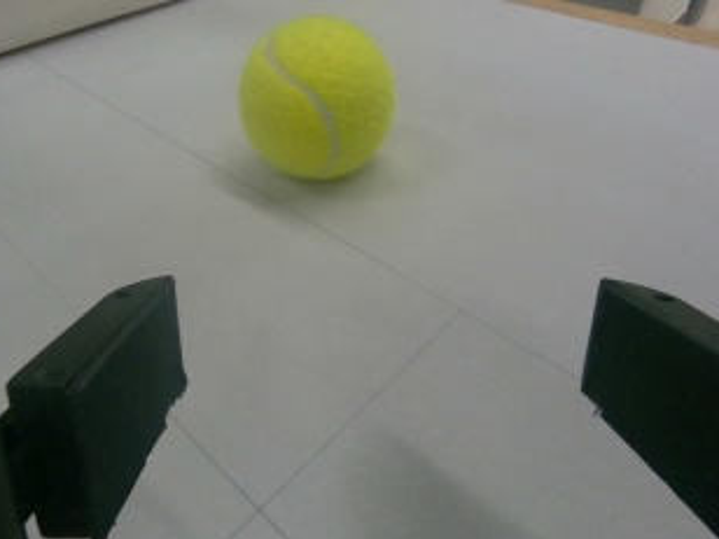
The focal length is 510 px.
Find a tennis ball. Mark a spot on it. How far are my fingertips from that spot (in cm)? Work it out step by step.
Where the fingertips would meet: at (375, 309), depth ≈ 11.2 cm
Tennis ball: at (316, 82), depth ≈ 18.9 cm
Forward = object depth - fingertip depth = 18.9 - 11.2 = 7.7 cm
Right of the fingertips ≈ -1.6 cm
Down from the fingertips ≈ -8.0 cm
Distance = √(forward² + right² + down²) = √(7.7² + (-1.6)² + (-8.0)²) = 11.2 cm
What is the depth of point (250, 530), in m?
0.127
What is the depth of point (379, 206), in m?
0.220
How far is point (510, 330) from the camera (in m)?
0.170
